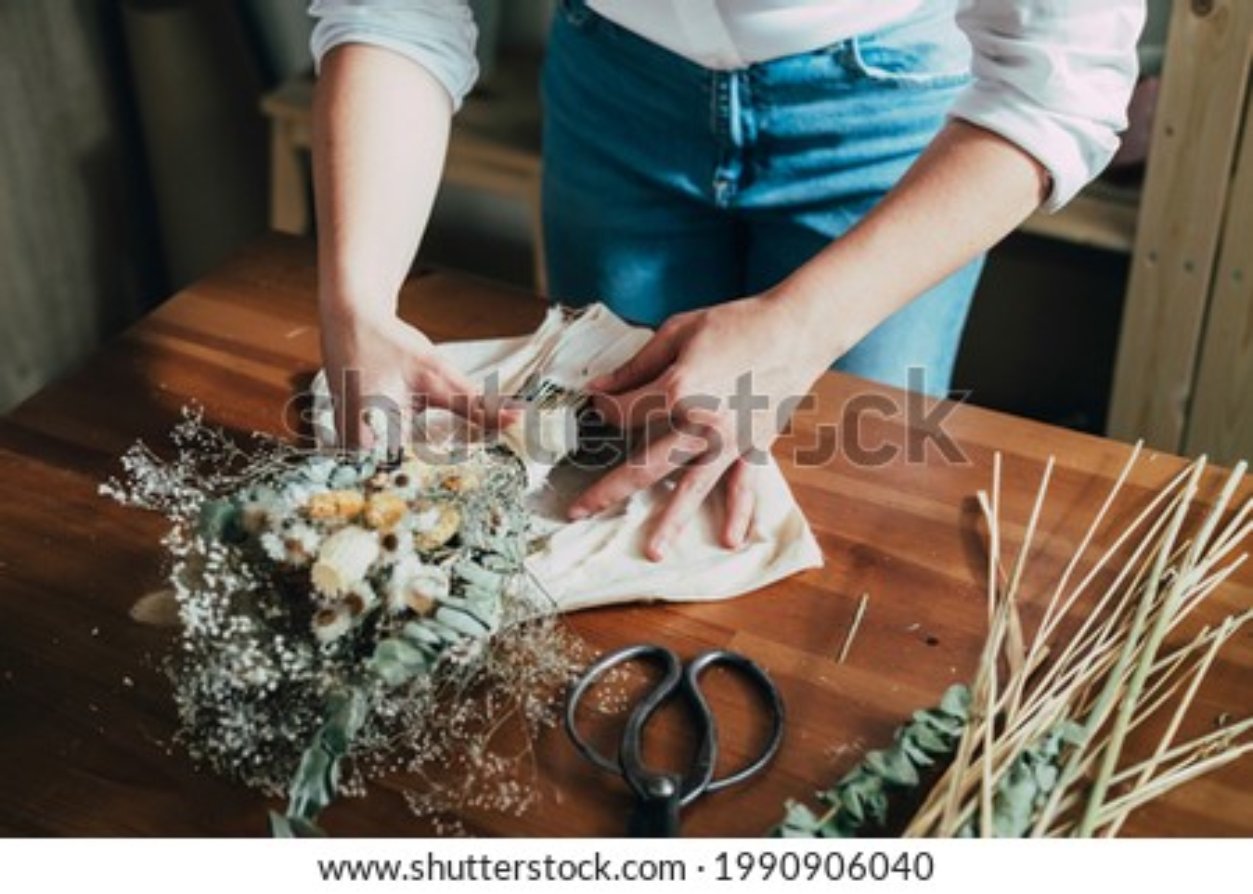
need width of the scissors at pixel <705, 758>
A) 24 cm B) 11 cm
B
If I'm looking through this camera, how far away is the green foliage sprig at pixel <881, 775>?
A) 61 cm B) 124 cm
B
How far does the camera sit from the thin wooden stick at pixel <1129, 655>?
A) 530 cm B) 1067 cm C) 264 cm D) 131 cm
D
